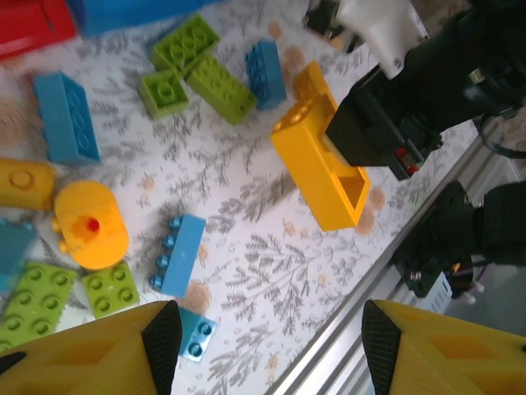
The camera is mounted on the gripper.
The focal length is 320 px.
* **forward reach from the fingertips to the small blue brick at (196,336):** 104 millimeters
* **forward reach from the fingertips to the long blue brick at (178,253):** 133 millimeters
* **up-down alignment to the small blue brick at (196,336), tool frame:** Down: 130 millimeters
* **left or right from the jaws to the long blue brick at (178,253):** Left
